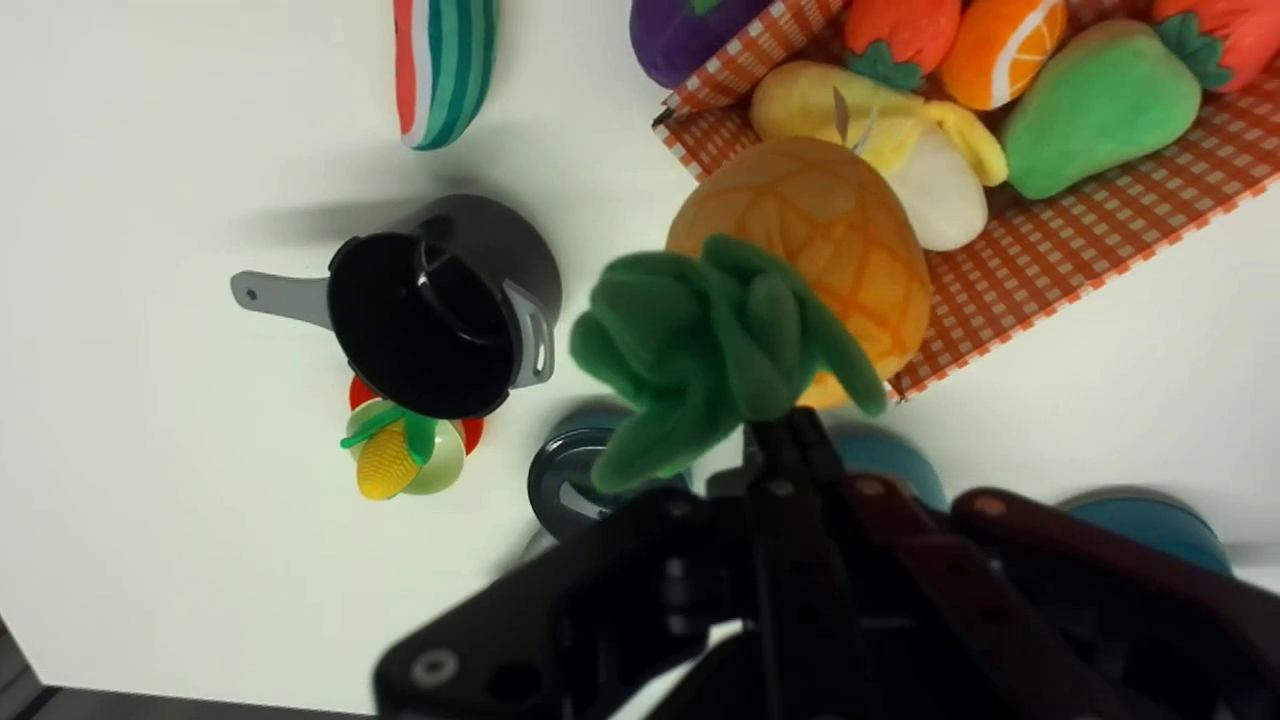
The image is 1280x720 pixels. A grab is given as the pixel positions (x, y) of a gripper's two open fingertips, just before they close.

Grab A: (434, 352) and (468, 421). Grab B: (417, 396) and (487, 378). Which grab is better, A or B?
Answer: A

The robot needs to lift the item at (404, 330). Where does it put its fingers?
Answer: [[475, 286], [577, 263]]

